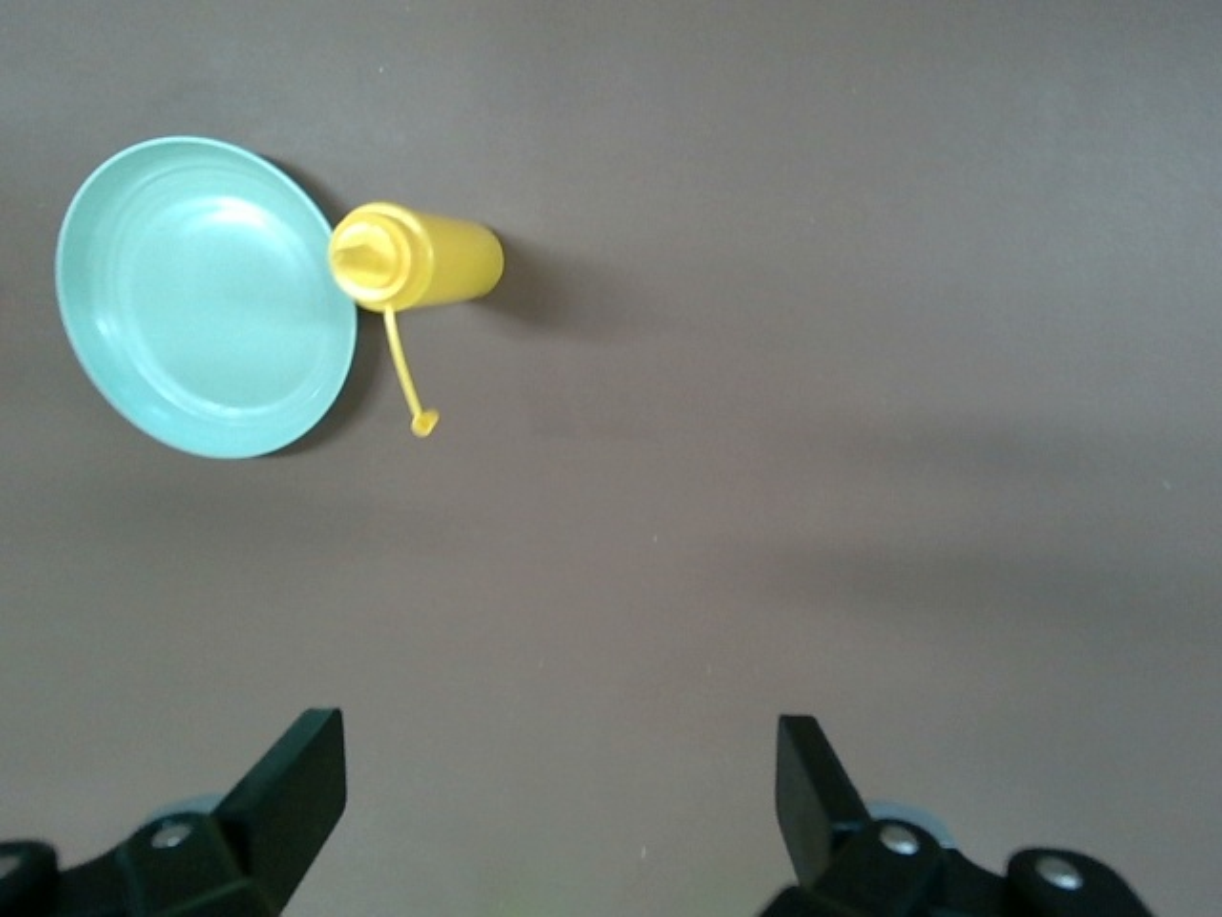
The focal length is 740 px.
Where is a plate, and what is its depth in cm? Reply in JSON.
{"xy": [201, 295], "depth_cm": 48.2}
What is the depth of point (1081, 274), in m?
0.422
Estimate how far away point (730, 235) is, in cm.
43.8
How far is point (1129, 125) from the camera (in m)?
0.400
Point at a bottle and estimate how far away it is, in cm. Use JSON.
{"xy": [417, 258], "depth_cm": 32.9}
